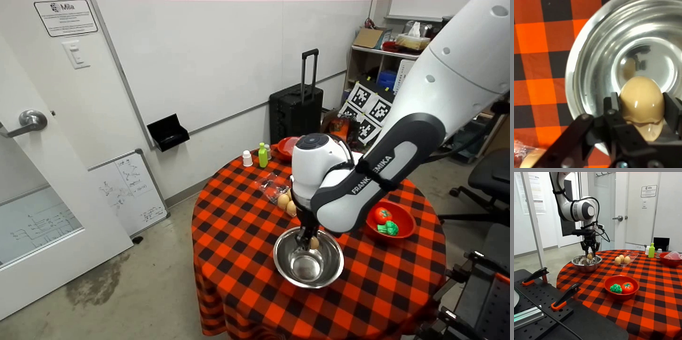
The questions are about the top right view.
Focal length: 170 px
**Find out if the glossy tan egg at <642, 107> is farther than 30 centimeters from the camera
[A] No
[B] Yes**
[A] No

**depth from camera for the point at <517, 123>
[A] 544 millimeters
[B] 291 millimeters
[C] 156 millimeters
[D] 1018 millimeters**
[B] 291 millimeters

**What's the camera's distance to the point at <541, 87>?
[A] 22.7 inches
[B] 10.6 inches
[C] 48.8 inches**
[B] 10.6 inches

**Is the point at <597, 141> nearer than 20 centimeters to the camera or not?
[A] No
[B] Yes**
[B] Yes

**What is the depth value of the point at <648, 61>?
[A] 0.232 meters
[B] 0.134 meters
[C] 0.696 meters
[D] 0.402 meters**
[A] 0.232 meters

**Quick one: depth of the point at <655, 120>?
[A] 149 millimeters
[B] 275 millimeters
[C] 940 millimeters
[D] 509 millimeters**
[A] 149 millimeters

